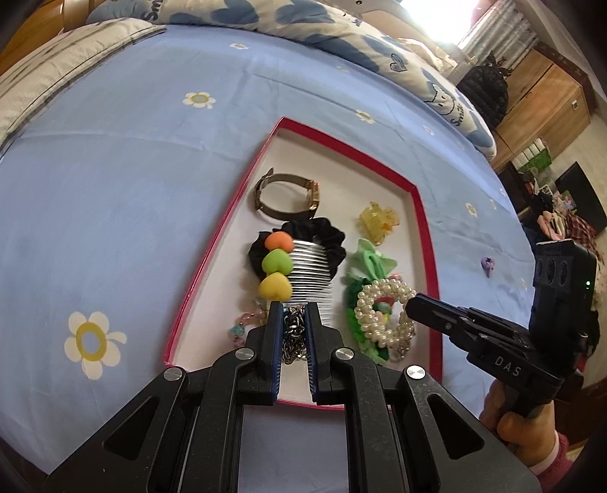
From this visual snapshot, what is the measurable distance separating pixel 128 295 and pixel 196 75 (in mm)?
355

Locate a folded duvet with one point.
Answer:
(304, 22)

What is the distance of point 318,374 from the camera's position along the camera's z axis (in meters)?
0.073

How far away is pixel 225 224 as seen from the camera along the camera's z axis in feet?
0.532

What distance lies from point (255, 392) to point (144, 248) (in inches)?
5.34

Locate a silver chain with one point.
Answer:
(294, 337)

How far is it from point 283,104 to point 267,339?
13.53 inches

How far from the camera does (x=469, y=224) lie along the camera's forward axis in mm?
390

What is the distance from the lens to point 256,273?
0.566 feet

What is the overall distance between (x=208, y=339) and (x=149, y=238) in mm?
87

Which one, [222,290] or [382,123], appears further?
[382,123]

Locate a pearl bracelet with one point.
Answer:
[383,314]

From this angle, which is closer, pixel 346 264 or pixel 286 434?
pixel 286 434

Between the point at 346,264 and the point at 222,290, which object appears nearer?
the point at 222,290

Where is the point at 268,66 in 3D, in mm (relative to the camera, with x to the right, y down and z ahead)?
(-49, -378, 374)

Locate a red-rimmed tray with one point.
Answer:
[227,212]

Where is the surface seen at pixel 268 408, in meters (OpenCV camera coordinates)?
(-0.016, 0.104, 0.128)

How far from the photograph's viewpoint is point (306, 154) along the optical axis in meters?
0.271

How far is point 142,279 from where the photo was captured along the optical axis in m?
0.138

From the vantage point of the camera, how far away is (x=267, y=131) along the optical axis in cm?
26.7

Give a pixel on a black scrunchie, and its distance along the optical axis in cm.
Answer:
(326, 234), 19.7 cm

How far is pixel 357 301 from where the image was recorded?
0.176 m

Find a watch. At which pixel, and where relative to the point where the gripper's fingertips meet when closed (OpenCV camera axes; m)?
(288, 193), offset (-0.004, -0.090, 0.098)
